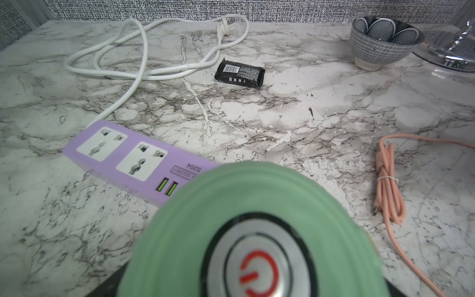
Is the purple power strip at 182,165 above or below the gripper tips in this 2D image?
Above
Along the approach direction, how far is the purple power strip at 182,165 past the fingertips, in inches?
2.6
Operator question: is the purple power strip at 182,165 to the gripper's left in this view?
Yes
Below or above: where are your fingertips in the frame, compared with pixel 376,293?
Above
